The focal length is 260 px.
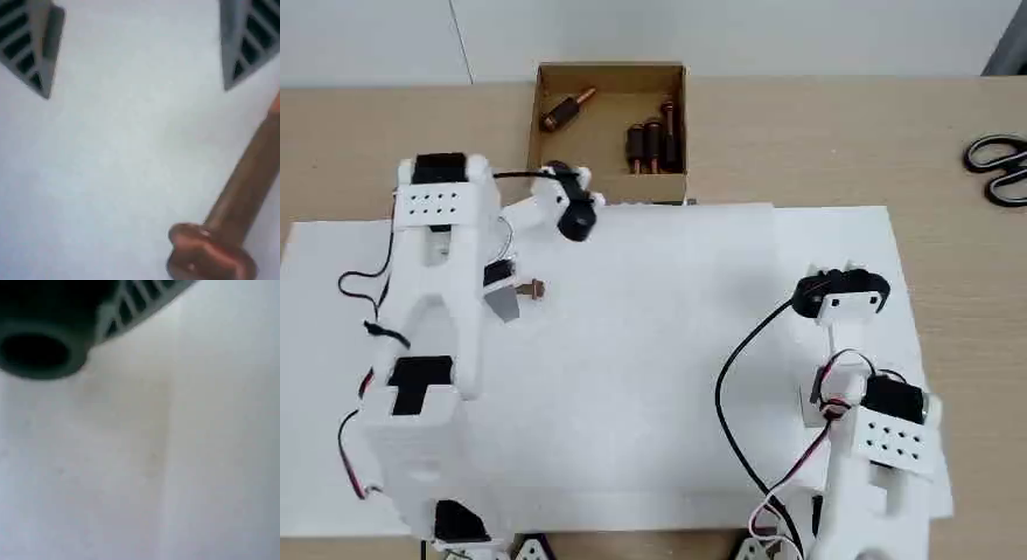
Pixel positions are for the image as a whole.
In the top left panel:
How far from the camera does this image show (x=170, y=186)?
19.4 centimetres

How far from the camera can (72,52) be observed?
13.3 centimetres

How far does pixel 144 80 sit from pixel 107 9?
1.63 inches

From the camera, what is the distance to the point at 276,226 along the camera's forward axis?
23.5 cm

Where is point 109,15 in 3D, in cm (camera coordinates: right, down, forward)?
(-1.5, -6.0, 12.8)

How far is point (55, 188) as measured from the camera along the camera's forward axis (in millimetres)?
174

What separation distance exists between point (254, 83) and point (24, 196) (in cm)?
16.2

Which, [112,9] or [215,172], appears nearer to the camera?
[112,9]

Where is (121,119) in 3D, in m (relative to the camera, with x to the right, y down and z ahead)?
(-0.011, -0.012, 0.158)

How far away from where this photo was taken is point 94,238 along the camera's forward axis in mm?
206

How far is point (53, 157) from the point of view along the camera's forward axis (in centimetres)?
16.2

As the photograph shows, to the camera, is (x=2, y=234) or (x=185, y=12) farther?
(x=2, y=234)

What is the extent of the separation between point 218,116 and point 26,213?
0.14m

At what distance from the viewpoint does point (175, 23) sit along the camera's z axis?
13.6cm

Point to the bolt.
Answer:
(248,193)

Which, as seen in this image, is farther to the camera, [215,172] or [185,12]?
[215,172]

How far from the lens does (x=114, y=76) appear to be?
0.14 meters

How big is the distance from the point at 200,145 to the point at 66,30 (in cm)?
10.9
